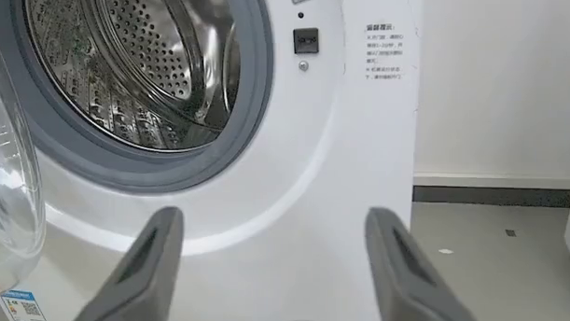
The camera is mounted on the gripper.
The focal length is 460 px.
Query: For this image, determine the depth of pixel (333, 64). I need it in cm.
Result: 42cm.
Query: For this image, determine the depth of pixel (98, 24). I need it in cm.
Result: 83cm.
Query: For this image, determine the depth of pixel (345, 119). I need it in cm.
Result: 42cm.
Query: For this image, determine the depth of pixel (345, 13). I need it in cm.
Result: 38cm.
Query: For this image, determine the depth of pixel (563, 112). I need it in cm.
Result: 87cm.
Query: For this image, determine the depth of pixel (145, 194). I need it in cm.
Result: 54cm.
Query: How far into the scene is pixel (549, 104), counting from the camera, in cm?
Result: 87cm.
